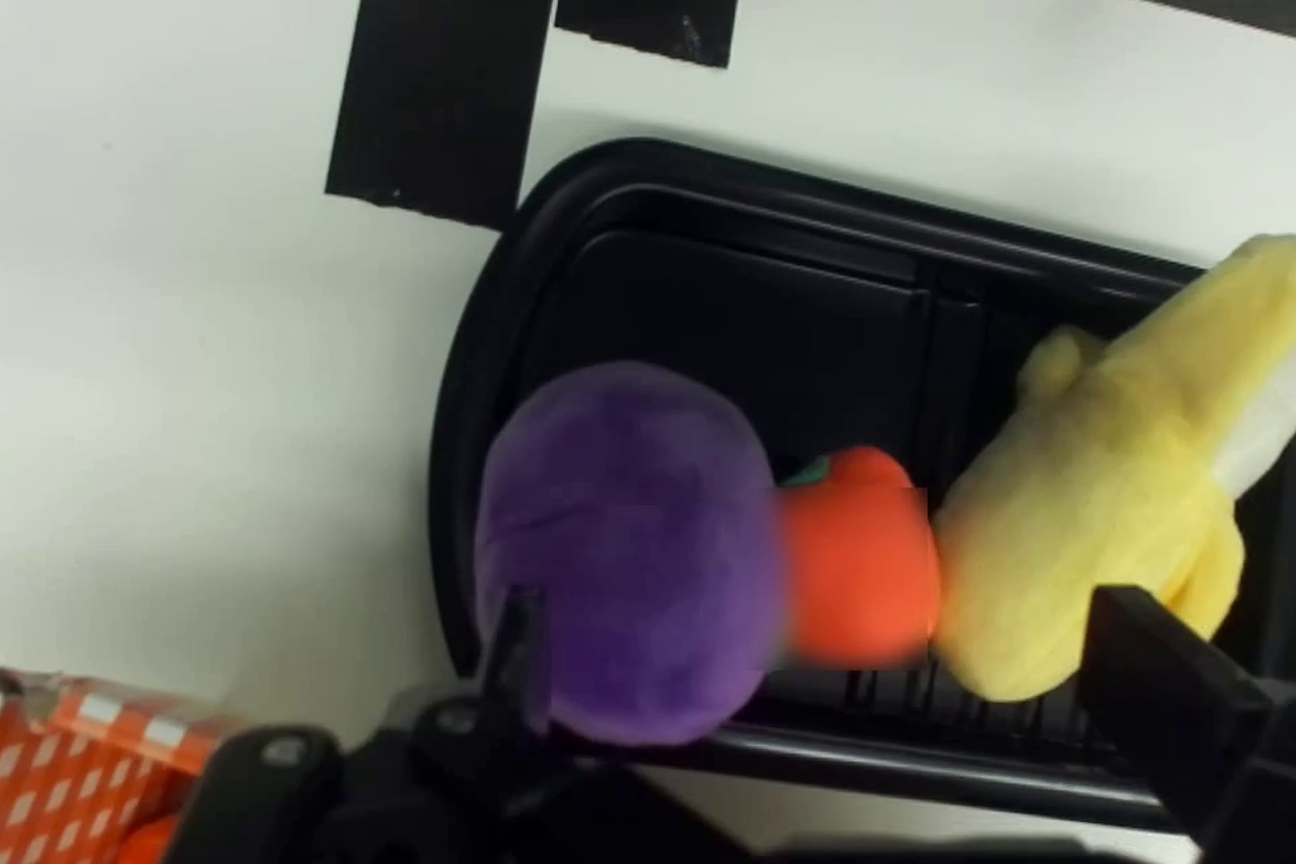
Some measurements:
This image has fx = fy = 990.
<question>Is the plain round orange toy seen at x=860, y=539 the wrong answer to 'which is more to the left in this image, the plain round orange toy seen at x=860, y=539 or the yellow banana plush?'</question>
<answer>no</answer>
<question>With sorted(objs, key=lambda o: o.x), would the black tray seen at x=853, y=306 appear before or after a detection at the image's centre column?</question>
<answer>after</answer>
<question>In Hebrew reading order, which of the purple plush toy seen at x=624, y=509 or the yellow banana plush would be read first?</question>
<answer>the yellow banana plush</answer>
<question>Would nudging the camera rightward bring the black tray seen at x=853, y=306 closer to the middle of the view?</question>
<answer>yes</answer>
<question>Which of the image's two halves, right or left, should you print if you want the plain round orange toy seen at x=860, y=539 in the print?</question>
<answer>right</answer>
